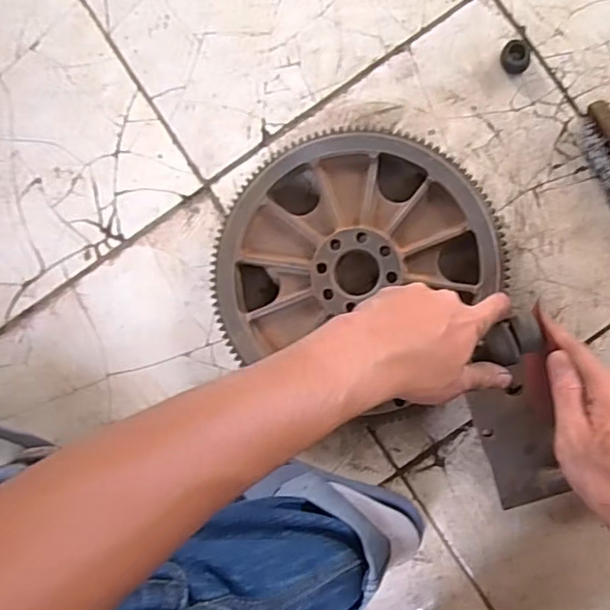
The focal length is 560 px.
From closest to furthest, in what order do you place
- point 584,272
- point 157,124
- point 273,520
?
1. point 273,520
2. point 584,272
3. point 157,124

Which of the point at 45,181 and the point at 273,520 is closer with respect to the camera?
the point at 273,520

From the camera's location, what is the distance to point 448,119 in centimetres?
63.6

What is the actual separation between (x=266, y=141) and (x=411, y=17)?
0.223 metres

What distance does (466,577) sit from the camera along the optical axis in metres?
0.602

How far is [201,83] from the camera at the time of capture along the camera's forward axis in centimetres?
71.1

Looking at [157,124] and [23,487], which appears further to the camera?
[157,124]

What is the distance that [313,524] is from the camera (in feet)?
1.441

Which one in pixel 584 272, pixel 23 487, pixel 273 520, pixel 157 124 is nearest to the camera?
pixel 23 487

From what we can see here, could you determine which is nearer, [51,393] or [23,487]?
[23,487]

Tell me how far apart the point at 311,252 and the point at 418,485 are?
0.948 ft

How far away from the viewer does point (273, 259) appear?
64.1cm

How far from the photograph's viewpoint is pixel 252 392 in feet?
0.865

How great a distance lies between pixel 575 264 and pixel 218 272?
1.311 ft

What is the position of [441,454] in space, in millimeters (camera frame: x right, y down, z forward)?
(157, 170, 618)

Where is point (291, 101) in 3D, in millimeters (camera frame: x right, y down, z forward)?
(-8, -239, 682)

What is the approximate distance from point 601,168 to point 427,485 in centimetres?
40.2

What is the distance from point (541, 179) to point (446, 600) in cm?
48.7

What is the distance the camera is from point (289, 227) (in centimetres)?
63.1

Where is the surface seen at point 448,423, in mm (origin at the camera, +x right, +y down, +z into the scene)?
(165, 134, 613)

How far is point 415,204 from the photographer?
603 millimetres

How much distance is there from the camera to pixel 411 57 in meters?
0.651

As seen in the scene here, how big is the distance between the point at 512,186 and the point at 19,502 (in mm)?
563
